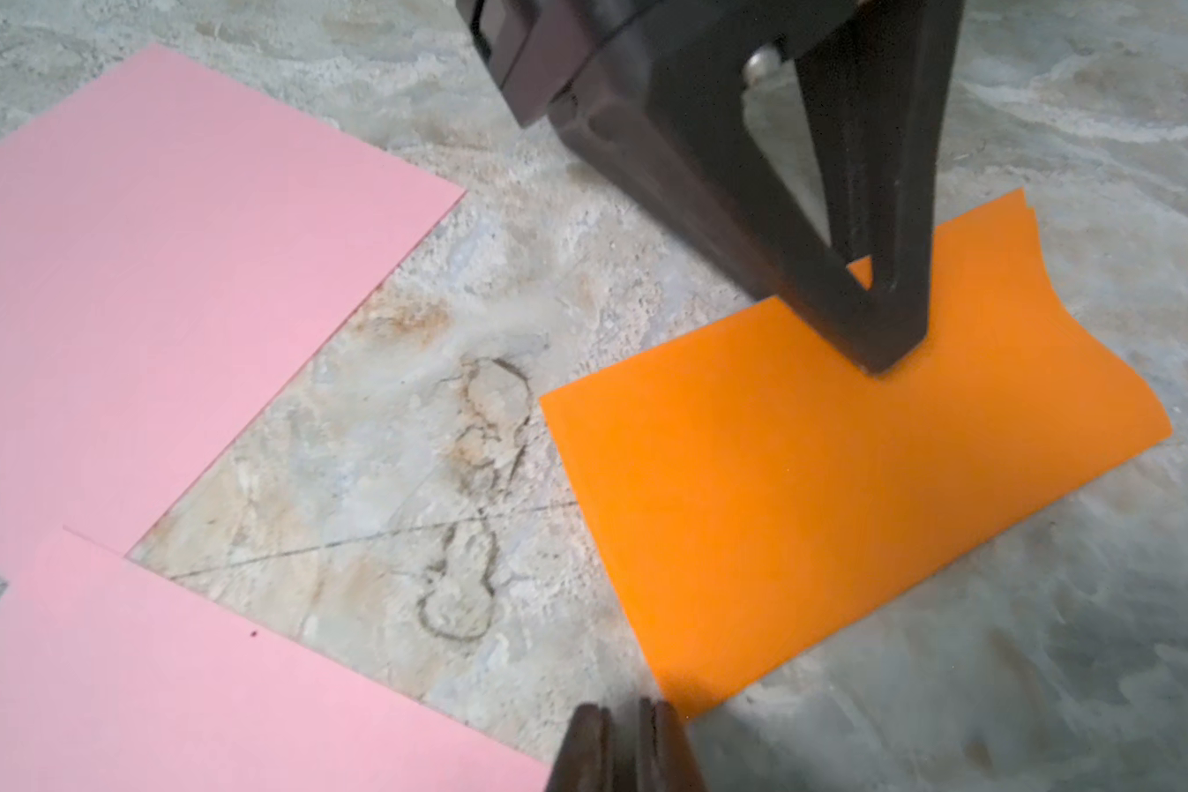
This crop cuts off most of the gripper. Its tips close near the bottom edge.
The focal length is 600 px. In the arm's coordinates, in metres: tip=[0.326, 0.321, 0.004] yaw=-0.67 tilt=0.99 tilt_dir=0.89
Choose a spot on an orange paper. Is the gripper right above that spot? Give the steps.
Orange paper: at (806, 491)
Going straight down, the gripper lands at: (617, 755)
Offset right in the picture ≈ 0.036 m
Offset up in the picture ≈ 0.043 m
Picture right, in the arm's axes = (cos(yaw), sin(yaw)) = (cos(-0.67), sin(-0.67)) = (0.784, -0.621)
Picture up, in the arm's axes = (-sin(yaw), cos(yaw)) = (0.621, 0.784)
Move = offset right * picture right + offset up * picture up = 0.036 * (0.784, -0.621) + 0.043 * (0.621, 0.784) = (0.055, 0.011) m
Target = tip + move = (0.326, 0.321) + (0.055, 0.011) = (0.381, 0.332) m
Length of the move = sqrt(0.055^2 + 0.011^2) = 0.056 m
Lined up (within 0.02 m)? 0.056 >= 0.02, so no
